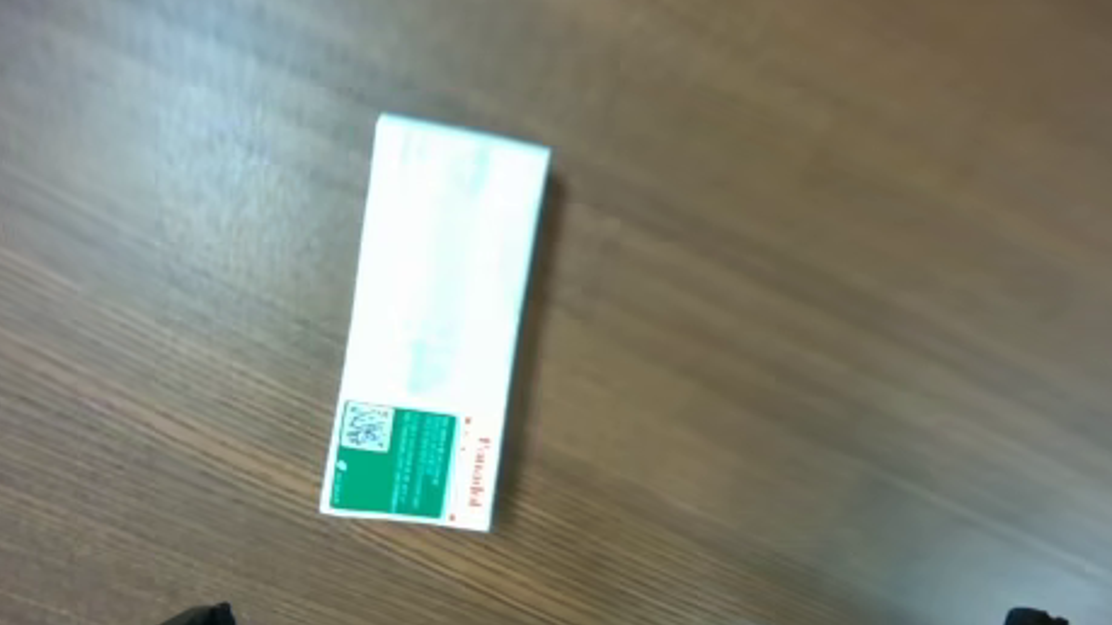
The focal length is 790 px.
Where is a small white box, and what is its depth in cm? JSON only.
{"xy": [456, 187], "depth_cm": 23.6}
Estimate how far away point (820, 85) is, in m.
0.28
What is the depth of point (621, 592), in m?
0.28
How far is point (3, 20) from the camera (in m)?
0.24
